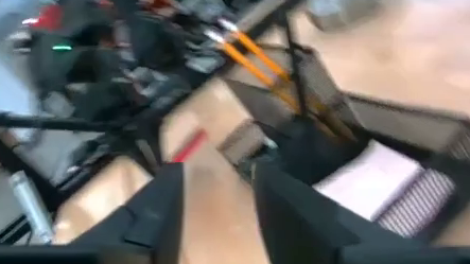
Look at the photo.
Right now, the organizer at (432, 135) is 19 cm from the gripper tips.
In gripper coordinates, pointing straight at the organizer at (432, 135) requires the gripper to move down.
